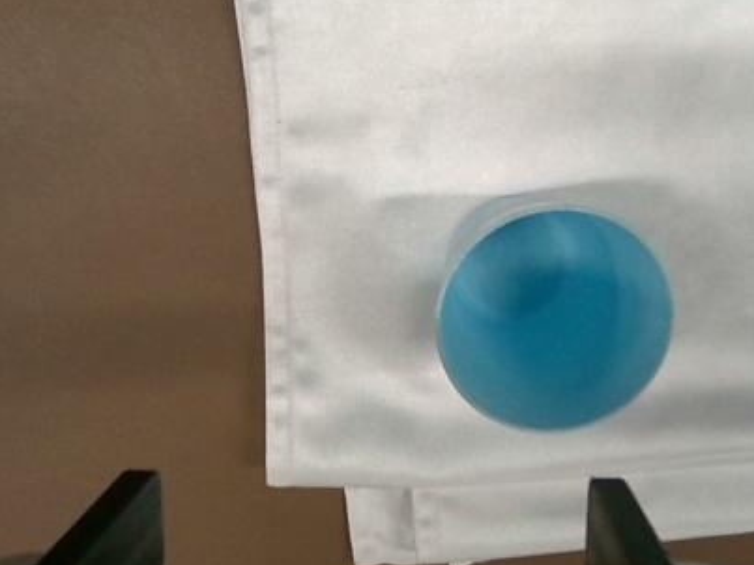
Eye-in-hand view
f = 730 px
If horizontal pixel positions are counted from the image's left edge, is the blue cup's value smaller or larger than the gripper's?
larger

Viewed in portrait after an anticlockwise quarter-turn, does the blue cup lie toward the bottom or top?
top

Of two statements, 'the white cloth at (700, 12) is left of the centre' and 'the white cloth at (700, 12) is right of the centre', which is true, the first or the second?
the second

